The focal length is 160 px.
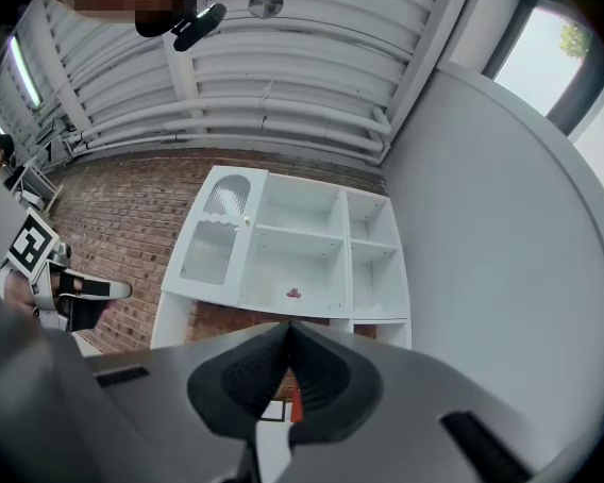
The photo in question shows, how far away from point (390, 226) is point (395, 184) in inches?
29.71

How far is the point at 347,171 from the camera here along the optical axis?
142.0cm

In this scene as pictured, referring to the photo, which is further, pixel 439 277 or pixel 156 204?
pixel 156 204

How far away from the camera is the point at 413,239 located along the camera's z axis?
104.4 cm

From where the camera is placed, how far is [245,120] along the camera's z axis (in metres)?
1.05

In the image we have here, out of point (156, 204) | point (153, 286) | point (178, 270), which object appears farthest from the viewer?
point (156, 204)

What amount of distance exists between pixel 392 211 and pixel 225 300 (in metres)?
0.92

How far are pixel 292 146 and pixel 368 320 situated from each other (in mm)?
1525

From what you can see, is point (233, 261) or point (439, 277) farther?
point (439, 277)

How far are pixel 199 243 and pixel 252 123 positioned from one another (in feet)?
3.50

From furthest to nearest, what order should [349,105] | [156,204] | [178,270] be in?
[349,105], [156,204], [178,270]

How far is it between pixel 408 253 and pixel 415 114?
46.56 inches

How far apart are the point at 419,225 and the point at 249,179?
1132 mm

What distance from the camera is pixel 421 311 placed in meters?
0.84

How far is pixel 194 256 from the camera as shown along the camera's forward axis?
0.53 m

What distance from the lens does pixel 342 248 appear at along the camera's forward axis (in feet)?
2.29

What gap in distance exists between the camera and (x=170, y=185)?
3.362 ft

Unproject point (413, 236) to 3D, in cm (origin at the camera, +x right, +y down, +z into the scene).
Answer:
(80.6, -3.5, 104.8)

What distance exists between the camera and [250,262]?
2.132ft

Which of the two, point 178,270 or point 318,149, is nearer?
point 178,270

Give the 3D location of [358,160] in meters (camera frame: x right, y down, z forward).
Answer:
(0.593, -0.837, 1.521)

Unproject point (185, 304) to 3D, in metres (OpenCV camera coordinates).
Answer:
(-0.537, 0.296, 0.611)

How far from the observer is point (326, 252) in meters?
0.82
